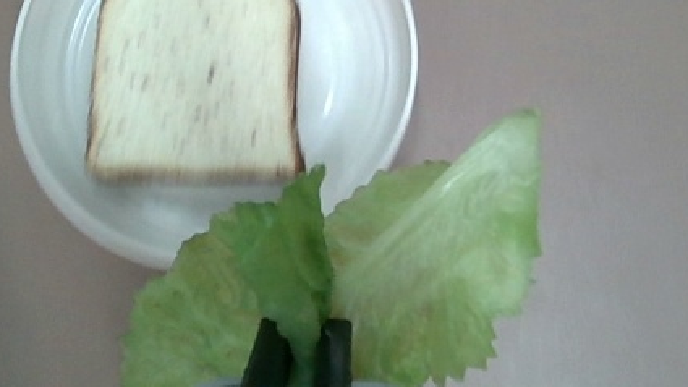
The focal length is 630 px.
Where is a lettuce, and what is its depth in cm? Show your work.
Position in the image: (423, 258)
Edges: (281, 194), (438, 382)
Size in pixels = sqrt((438 - 281)^2 + (382 - 194)^2) = 245 px
Actual size: about 6.5 cm
Depth = focal length * actual size / size in pixels = 630 * 6.5 / 245 = 16.7 cm
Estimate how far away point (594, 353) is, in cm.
30.5
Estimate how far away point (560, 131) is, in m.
0.319
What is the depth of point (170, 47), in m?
0.312
